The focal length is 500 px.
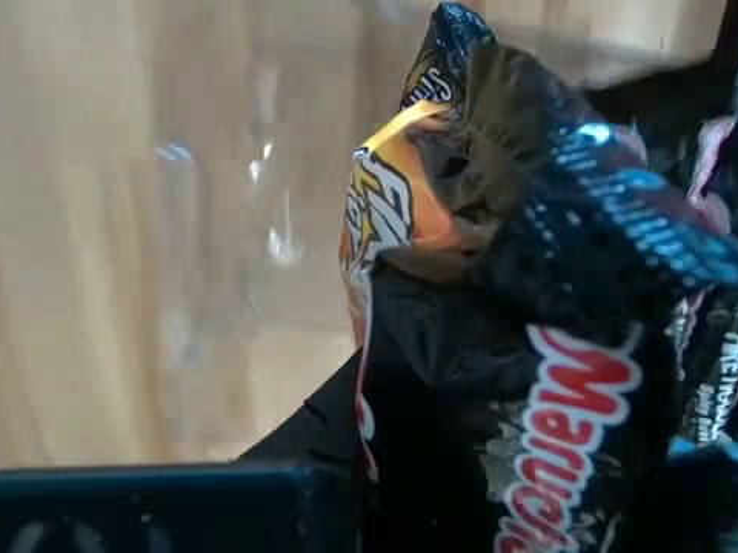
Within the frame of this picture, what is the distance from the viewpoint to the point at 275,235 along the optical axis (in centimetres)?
25.9

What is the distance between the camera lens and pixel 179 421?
29.3 cm

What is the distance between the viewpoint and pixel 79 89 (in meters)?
0.223

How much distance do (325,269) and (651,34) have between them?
20.5cm

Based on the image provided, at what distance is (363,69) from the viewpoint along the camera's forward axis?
0.233 metres

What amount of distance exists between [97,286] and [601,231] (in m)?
0.262

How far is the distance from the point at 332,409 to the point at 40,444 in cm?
28.9

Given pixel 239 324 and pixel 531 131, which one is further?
pixel 239 324

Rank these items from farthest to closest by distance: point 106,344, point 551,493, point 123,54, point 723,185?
point 106,344 > point 123,54 > point 723,185 > point 551,493

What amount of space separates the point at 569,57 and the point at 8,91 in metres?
0.256

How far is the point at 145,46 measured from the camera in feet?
0.720

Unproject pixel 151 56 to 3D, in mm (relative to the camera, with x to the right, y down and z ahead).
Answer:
(-94, -96, 221)

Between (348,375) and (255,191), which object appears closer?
(348,375)

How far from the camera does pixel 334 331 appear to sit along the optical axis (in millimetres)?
284

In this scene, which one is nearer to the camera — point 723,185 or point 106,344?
point 723,185

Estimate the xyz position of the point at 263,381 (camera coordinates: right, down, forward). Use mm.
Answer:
(-60, 61, 291)

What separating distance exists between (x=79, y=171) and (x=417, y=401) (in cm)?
23.2

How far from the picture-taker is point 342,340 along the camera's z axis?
0.941ft

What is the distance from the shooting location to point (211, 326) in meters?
0.273

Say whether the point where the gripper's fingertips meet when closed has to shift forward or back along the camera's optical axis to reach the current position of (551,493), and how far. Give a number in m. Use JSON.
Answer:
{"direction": "back", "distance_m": 0.053}

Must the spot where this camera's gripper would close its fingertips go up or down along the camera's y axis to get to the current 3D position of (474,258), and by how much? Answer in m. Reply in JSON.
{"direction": "up", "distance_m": 0.021}

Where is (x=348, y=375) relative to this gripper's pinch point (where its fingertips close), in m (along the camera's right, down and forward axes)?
(-0.020, -0.002, -0.023)

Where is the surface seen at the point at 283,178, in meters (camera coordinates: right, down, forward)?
(-0.041, -0.048, 0.248)

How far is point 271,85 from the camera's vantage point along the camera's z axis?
9.11 inches

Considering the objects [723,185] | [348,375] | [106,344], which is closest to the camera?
[348,375]

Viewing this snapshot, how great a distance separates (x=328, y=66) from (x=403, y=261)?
0.193 meters

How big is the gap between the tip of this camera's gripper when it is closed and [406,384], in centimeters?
4.8
